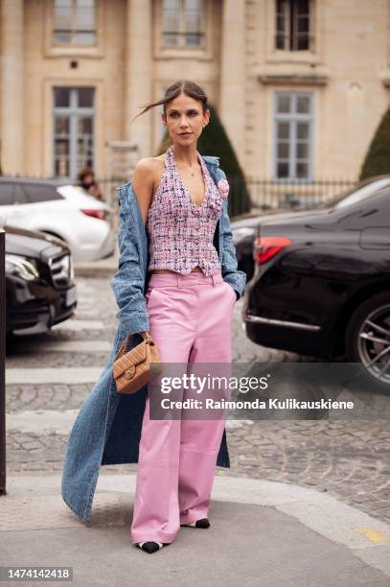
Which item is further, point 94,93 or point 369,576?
point 94,93

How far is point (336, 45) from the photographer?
110 ft

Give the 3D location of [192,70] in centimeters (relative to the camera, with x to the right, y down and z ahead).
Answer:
(-9, -681, 3331)

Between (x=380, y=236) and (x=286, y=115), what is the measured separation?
26410 mm

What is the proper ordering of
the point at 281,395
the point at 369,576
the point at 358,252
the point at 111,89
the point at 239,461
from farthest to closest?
the point at 111,89, the point at 358,252, the point at 239,461, the point at 281,395, the point at 369,576

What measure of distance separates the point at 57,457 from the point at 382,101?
29.3 meters

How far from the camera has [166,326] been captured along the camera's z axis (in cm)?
434

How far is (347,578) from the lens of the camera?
392 cm

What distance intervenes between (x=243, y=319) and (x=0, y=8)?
26162mm

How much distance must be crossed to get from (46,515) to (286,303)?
359 cm

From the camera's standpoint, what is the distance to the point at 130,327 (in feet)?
14.0

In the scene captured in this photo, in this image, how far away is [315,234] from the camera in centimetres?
798

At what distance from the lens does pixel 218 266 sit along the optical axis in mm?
4535

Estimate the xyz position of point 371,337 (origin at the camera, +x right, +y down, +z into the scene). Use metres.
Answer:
(1.25, 0.31, 7.71)

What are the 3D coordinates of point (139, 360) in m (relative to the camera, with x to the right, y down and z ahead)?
(-0.21, 0.25, 4.17)

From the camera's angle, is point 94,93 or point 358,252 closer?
point 358,252

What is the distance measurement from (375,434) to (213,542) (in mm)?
2639

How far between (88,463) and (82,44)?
3027 cm

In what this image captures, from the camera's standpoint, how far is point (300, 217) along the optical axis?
8.49m

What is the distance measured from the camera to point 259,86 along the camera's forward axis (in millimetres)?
33375

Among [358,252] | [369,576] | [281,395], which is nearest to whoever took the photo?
[369,576]

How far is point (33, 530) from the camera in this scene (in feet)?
14.5

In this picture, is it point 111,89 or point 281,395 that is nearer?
point 281,395
